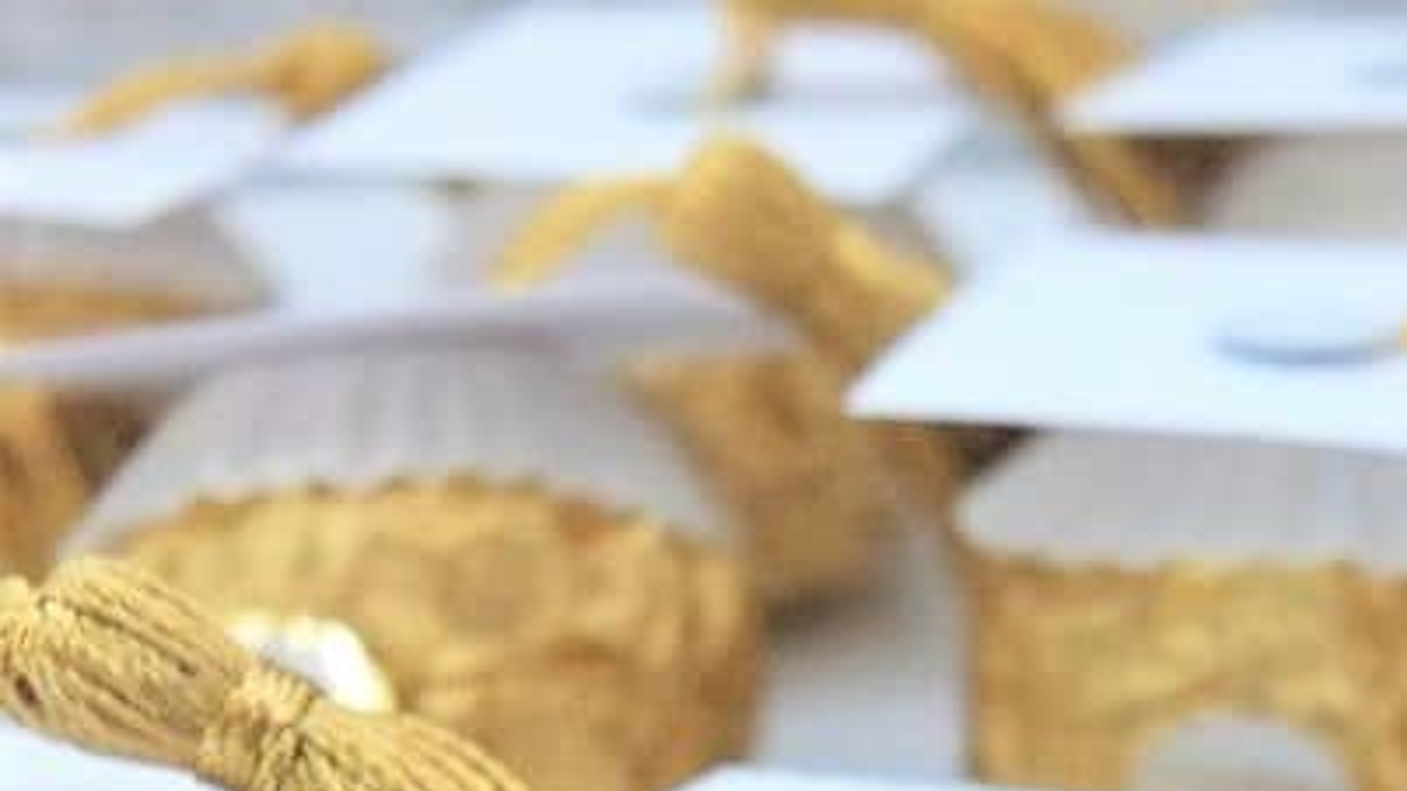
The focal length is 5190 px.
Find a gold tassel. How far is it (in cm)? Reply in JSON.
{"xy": [806, 274], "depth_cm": 24.3}
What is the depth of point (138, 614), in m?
0.18
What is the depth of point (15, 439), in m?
0.25
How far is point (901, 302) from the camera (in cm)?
24.6
